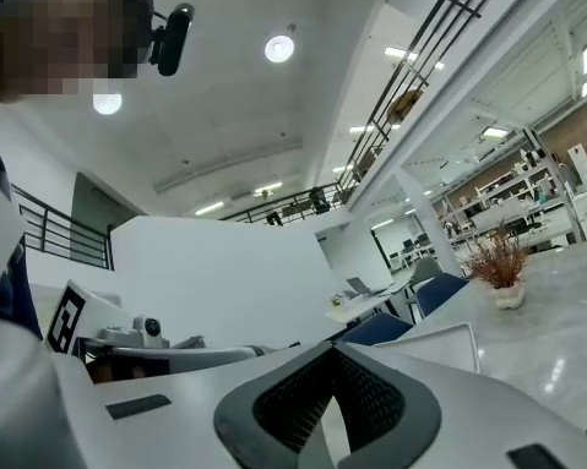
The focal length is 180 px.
farther of the surface at (299, 261) and the surface at (360, 86) = the surface at (360, 86)
depth gap the surface at (287, 186) vs the surface at (471, 305) = 713 cm
point-to-point distance the surface at (210, 307)–the surface at (471, 305) = 324 cm
the surface at (327, 78) distance from lens = 377 cm
real distance the surface at (299, 261) to the surface at (360, 86) = 470 cm
the surface at (178, 197) depth (from camera) = 624 cm
the surface at (210, 307) observed depth = 283 cm
measured distance the surface at (327, 78) to the surface at (287, 186) = 435 cm
